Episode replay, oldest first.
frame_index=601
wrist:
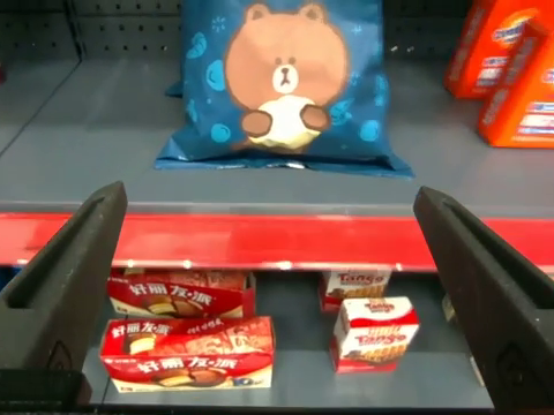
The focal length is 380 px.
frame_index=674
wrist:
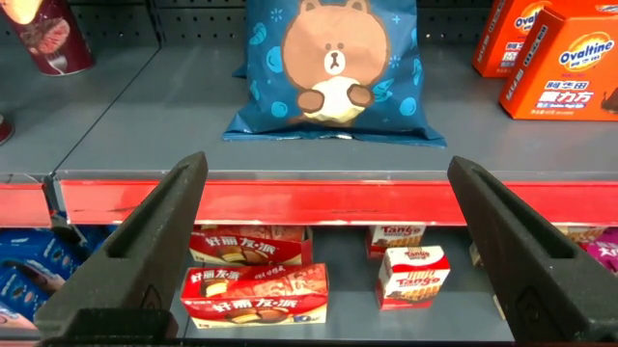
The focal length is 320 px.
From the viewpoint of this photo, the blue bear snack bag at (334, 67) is 26 cm away.
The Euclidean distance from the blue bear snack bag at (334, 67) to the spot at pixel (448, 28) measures 31 cm.
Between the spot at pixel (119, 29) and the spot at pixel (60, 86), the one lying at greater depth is the spot at pixel (119, 29).
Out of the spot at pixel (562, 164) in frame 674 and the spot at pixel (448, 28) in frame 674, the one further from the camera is the spot at pixel (448, 28) in frame 674.
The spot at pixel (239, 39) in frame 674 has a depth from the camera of 48 cm.
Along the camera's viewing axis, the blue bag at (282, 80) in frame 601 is 27 cm out.
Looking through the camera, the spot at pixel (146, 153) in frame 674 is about 30 cm away.
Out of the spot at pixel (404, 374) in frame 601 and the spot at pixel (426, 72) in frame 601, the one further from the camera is the spot at pixel (404, 374) in frame 601.
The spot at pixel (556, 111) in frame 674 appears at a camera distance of 33 cm.
